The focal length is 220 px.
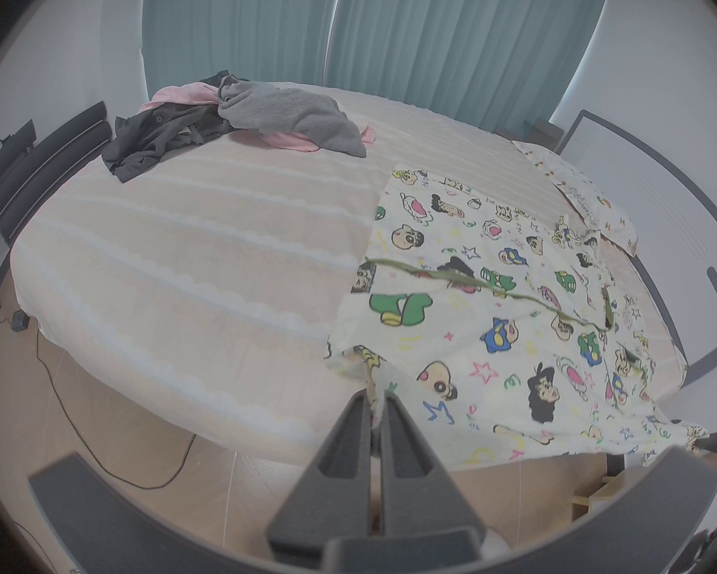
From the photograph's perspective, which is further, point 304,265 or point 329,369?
point 304,265

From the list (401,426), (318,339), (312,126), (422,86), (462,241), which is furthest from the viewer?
(422,86)

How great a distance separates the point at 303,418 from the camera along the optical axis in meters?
0.138

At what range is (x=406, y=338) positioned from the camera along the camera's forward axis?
0.581 ft

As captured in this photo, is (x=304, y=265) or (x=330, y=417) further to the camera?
(x=304, y=265)

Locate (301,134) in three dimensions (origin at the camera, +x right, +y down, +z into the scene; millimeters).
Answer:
(-111, -286, 349)

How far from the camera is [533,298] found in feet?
0.693

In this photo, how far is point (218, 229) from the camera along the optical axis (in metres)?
0.222

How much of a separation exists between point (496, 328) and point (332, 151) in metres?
0.413

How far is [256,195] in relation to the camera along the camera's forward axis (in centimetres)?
26.7

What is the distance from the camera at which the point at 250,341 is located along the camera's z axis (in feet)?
0.524

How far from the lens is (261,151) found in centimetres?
34.9

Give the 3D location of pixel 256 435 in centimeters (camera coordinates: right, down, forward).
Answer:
(-7.5, 10.7, 13.1)

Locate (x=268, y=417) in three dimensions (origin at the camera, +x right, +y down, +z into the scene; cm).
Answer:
(-6.5, 9.2, 13.5)

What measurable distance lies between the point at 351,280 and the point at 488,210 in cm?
31.0

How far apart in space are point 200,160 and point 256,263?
0.301 metres

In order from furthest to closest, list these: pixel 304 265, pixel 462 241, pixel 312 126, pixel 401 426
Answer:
pixel 312 126
pixel 462 241
pixel 304 265
pixel 401 426

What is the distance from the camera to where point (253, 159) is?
0.326m

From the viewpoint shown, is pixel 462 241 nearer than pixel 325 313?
No

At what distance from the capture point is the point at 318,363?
0.523ft

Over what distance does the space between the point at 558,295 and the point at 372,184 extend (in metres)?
0.341

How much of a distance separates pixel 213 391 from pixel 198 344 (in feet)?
0.133

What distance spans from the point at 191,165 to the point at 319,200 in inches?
10.56
